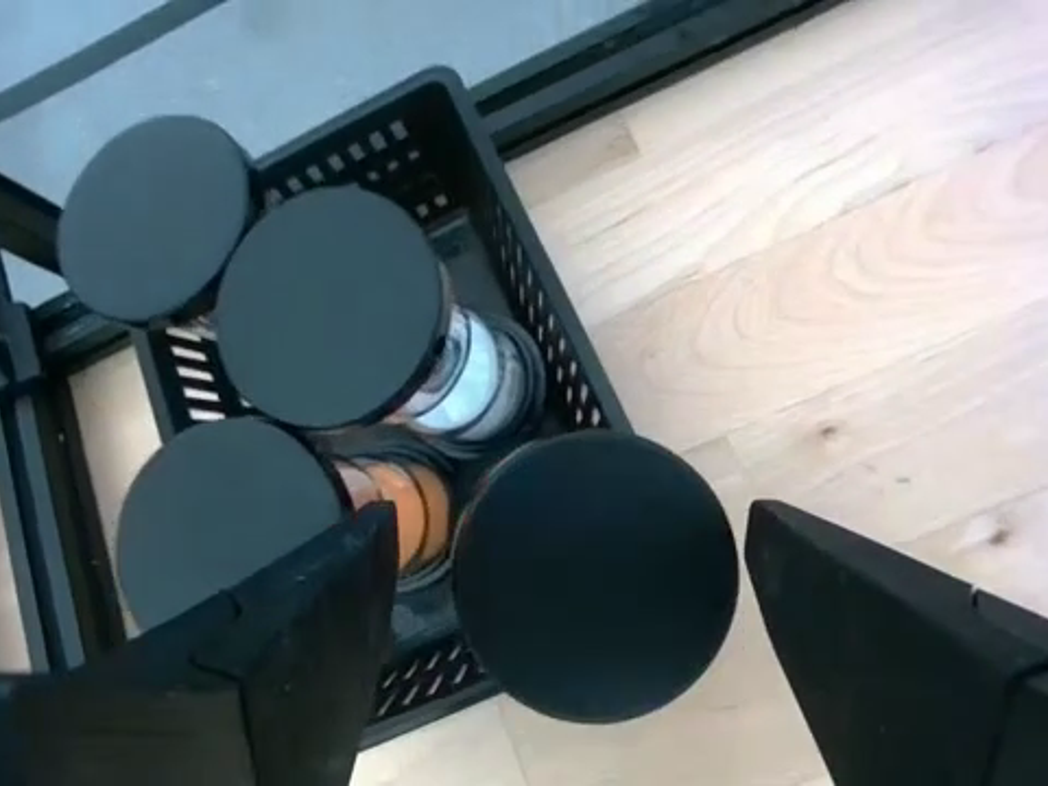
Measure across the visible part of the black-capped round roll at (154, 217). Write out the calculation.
Real span ~ 4.7 cm
Edges: (107, 314), (202, 120)
Apparent span = sqrt((202 - 107)**2 + (314 - 120)**2) = 216 px
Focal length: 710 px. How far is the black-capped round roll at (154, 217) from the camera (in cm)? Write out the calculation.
Distance = focal length * real span / apparent span = 710 * 4.7 / 216 = 15.4 cm
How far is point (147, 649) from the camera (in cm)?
6.2
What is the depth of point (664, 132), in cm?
23.2
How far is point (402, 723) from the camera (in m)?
0.161
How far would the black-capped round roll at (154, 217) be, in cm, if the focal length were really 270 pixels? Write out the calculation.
Distance = focal length * real span / apparent span = 270 * 4.7 / 216 = 5.9 cm
